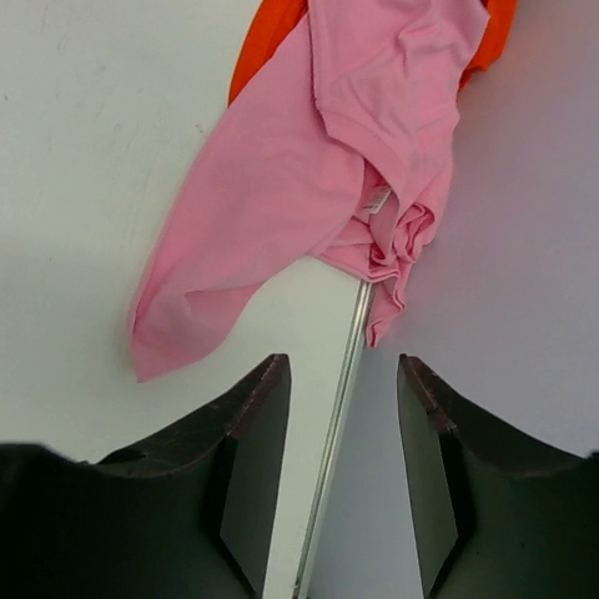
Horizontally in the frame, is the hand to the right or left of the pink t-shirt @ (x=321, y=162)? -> right
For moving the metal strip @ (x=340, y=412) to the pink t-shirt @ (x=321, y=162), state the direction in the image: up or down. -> up
